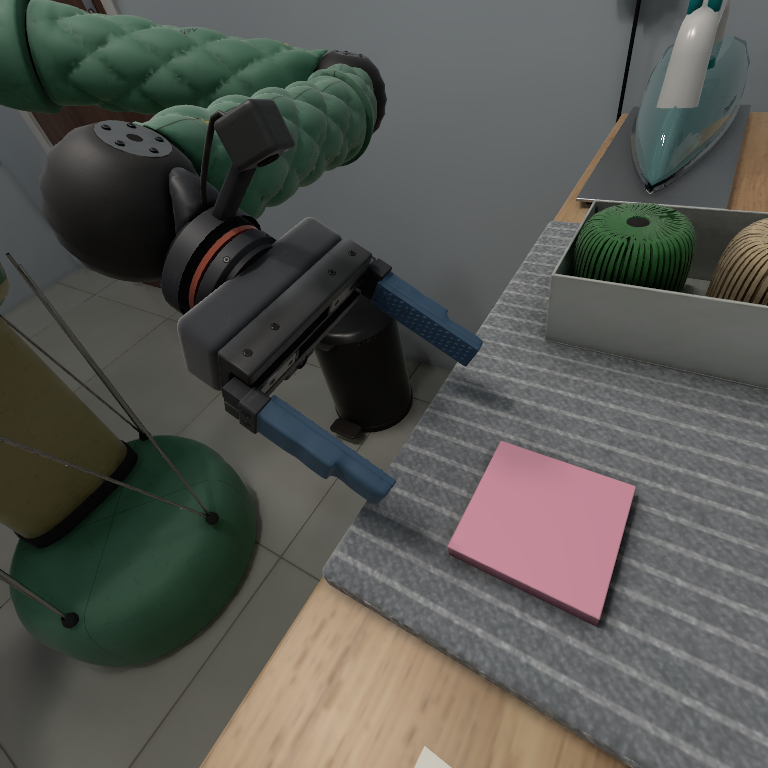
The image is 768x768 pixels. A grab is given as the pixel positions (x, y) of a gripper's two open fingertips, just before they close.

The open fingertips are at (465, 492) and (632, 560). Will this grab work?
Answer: Yes

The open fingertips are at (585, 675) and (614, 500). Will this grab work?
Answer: No

